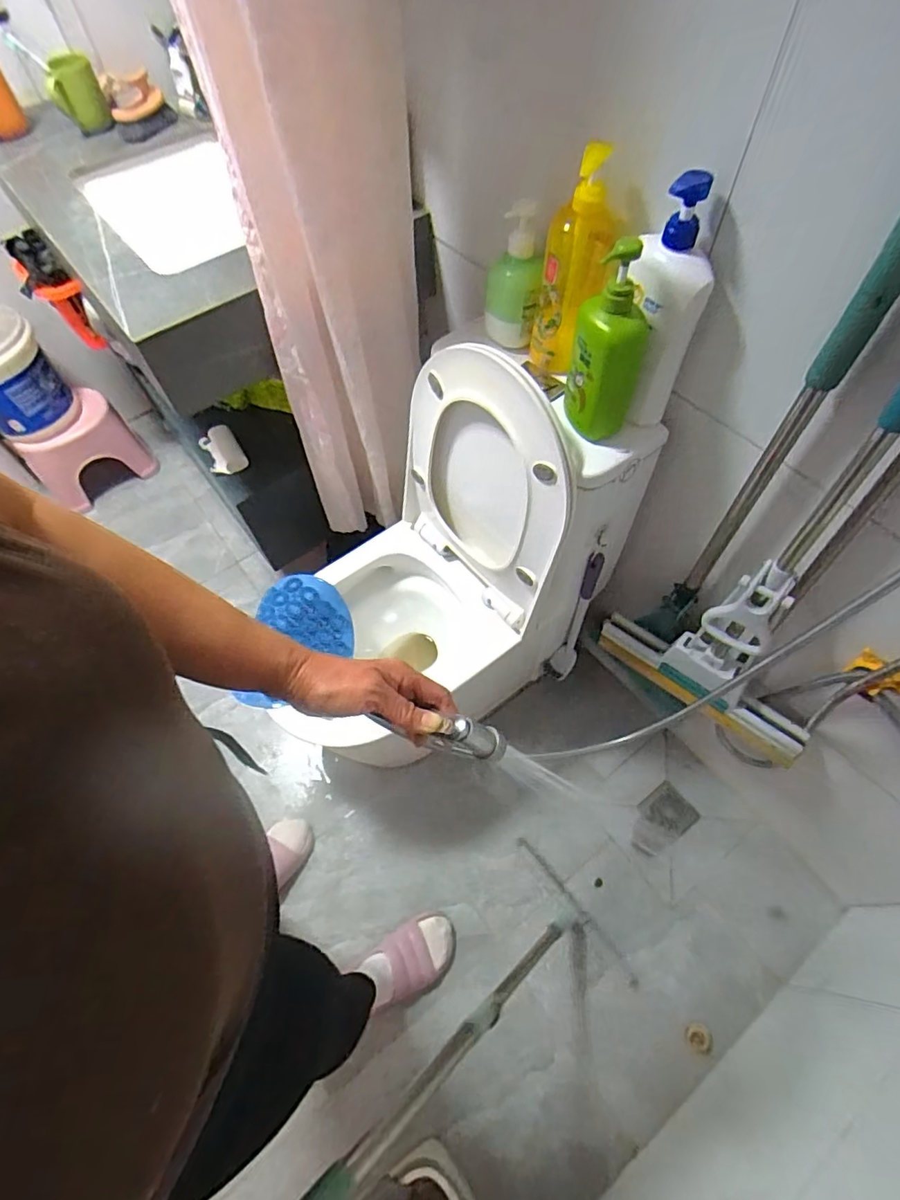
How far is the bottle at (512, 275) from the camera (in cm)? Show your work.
Opposite edges: (528, 200), (501, 348)
Physical span ~ 21.9 cm
Apparent span = sqrt((528 - 501)**2 + (348 - 200)**2) = 150 px
Focal length ~ 550 px
Depth = focal length * physical span / apparent span = 550 * 21.9 / 150 = 80.3 cm
